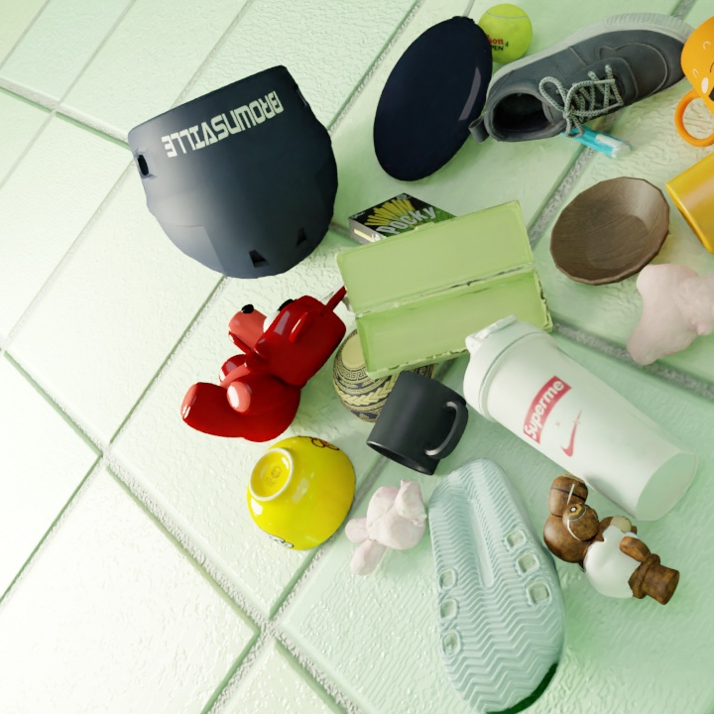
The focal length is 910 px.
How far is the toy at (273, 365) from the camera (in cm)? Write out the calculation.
Edge pixels: (341, 287), (248, 440)
Real size parallel to the image plane ≈ 19.2 cm
Size in the image = √((341 − 248)² + (440 − 287)²) = 179 px
Depth = focal length × real size / size in the image = 910 × 19.2 / 179 = 97.6 cm
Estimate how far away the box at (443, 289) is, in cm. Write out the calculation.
Edge pixels: (348, 306), (532, 254)
Real size parallel to the image plane ≈ 18.6 cm
Size in the image = √((532 − 348)² + (306 − 254)²) = 191 px
Depth = focal length × real size / size in the image = 910 × 18.6 / 191 = 88.6 cm
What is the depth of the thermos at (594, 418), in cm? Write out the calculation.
Edge pixels: (465, 339), (687, 490)
Real size parallel to the image plane ≈ 22.8 cm
Size in the image = √((687 − 465)² + (490 − 339)²) = 268 px
Depth = focal length × real size / size in the image = 910 × 22.8 / 268 = 77.4 cm
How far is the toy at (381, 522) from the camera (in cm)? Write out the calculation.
Edge pixels: (345, 535), (421, 488)
Real size parallel to the image plane ≈ 8.4 cm
Size in the image = √((421 − 345)² + (535 − 488)²) = 89 px
Depth = focal length × real size / size in the image = 910 × 8.4 / 89 = 85.9 cm
